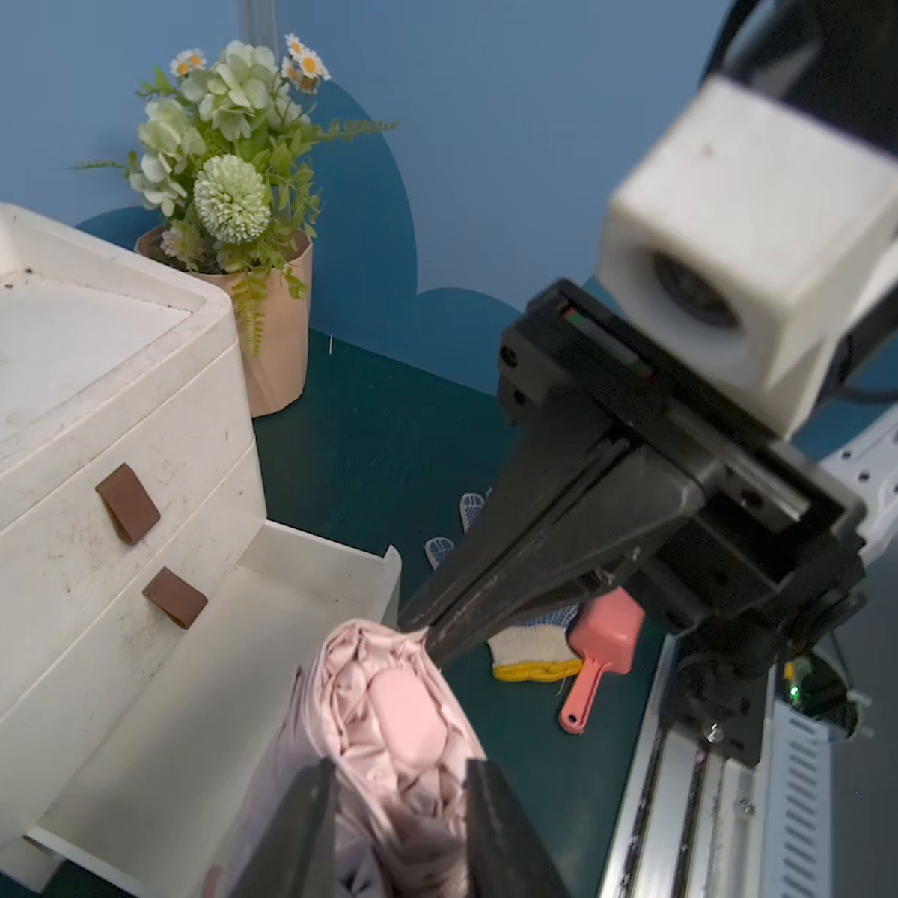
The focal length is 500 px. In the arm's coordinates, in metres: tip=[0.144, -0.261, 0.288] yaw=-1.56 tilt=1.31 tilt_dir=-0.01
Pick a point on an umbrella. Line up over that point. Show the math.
Umbrella: at (398, 715)
Spot straight below the gripper: (400, 769)
Gap right in the image: about -0.001 m
Gap up in the image: about 0.008 m
Image right, in the arm's axes = (cos(yaw), sin(yaw)) = (cos(-1.56), sin(-1.56)) = (0.011, -1.000)
Image up, in the arm's axes = (-sin(yaw), cos(yaw)) = (1.000, 0.011)
Move = gap right * image right + gap up * image up = -0.001 * (0.011, -1.000) + 0.008 * (1.000, 0.011) = (0.008, 0.001) m
New position = tip + move = (0.144, -0.261) + (0.008, 0.001) = (0.152, -0.260) m
Distance to move = sqrt(0.008^2 + 0.001^2) = 0.008 m
Lined up before the move (within 0.02 m)? 0.008 < 0.02, so yes
